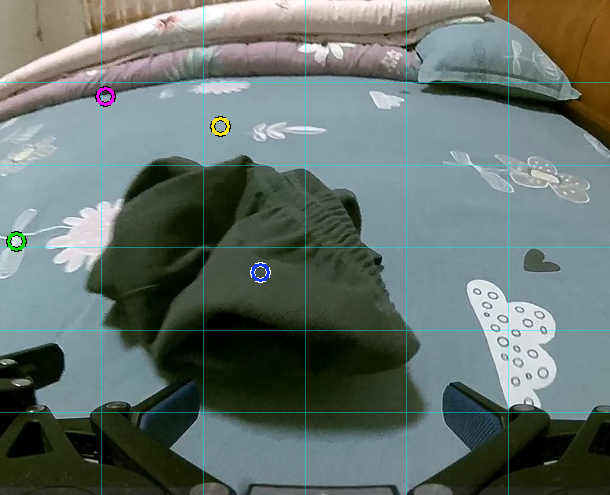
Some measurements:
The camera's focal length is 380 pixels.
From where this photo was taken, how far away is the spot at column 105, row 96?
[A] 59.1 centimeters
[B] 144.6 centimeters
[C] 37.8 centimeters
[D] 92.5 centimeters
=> D
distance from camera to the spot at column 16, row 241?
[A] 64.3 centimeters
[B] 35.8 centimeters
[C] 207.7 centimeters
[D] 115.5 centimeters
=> B
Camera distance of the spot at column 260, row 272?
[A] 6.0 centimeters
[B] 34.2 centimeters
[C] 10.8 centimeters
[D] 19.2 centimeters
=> D
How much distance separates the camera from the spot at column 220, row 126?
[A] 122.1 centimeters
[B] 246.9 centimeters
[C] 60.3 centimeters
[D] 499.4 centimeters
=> C
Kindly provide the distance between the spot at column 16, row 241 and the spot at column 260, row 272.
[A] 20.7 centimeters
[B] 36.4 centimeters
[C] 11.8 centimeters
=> B
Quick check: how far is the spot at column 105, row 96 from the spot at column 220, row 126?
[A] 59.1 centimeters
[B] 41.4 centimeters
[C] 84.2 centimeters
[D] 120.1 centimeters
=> A
